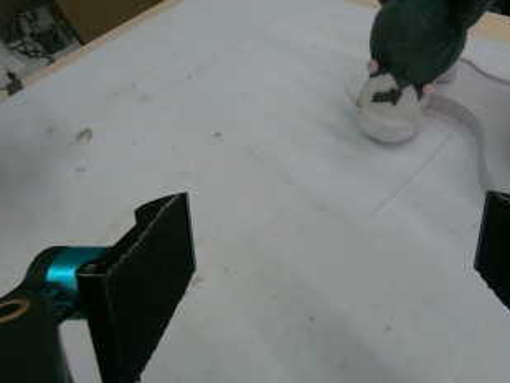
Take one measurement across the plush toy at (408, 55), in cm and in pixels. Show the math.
Actual size ~ 5.2 cm
Opposite edges: (372, 36), (440, 73)
Size in pixels = sqrt((440 - 372)**2 + (73 - 36)**2) = 77 px
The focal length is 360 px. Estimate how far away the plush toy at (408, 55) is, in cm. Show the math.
Distance from the camera = focal length * actual size / size in pixels = 360 * 5.2 / 77 = 24.3 cm
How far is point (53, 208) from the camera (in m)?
0.313
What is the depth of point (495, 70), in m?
0.310
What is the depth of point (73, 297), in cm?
6.8
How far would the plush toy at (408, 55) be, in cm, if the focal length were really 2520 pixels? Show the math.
Distance from the camera = focal length * actual size / size in pixels = 2520 * 5.2 / 77 = 170.2 cm
